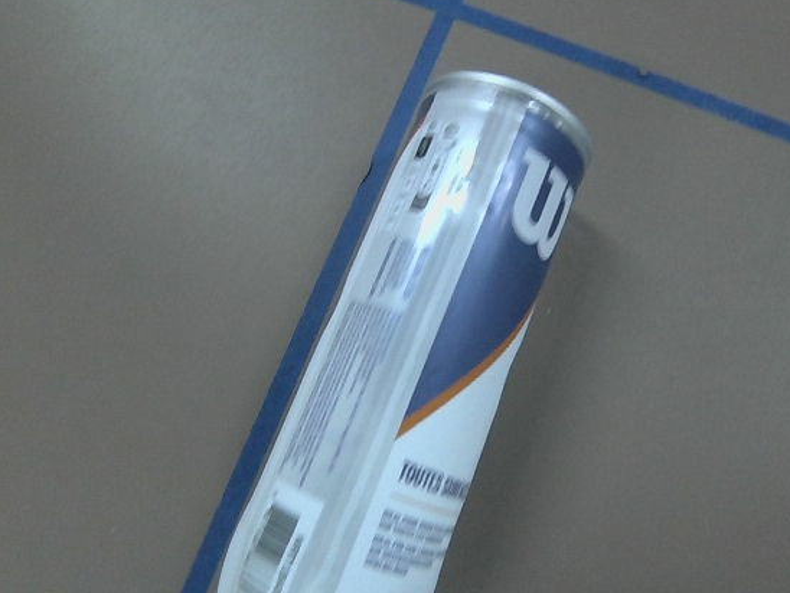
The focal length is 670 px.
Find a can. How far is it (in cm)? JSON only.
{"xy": [339, 543], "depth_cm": 21.8}
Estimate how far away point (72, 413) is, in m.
0.30
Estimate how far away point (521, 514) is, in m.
0.29
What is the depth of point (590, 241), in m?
0.32
